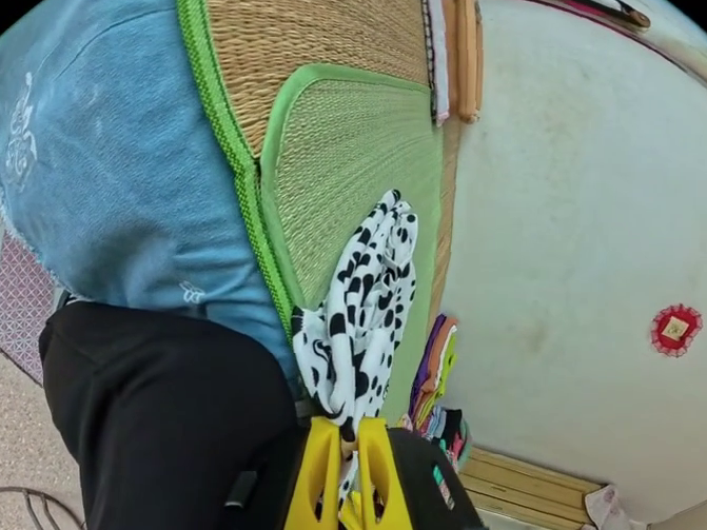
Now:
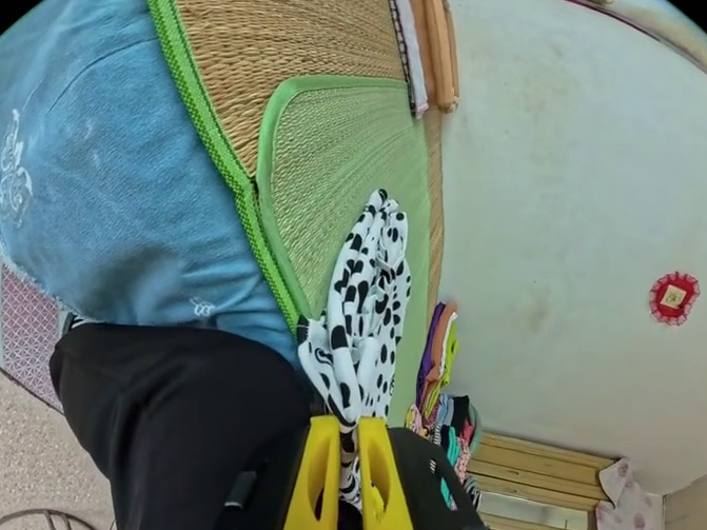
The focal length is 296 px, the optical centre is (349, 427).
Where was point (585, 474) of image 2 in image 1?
[571, 497]
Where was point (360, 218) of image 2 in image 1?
[371, 214]
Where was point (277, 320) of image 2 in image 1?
[269, 314]
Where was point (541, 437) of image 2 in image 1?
[529, 457]
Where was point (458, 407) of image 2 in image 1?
[450, 420]
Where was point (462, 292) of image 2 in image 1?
[463, 306]
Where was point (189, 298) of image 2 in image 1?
[179, 282]
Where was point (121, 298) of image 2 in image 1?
[112, 277]
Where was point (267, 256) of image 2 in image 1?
[263, 244]
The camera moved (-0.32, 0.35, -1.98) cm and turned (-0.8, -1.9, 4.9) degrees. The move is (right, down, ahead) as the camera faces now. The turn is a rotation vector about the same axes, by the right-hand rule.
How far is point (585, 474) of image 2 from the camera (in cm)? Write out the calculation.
In image 1: (571, 497)
Lens distortion: too large to triangulate
Estimated depth ~ 245.7 cm
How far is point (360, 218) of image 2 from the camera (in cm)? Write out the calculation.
In image 1: (371, 214)
Lens distortion: too large to triangulate
Estimated depth ~ 40.2 cm
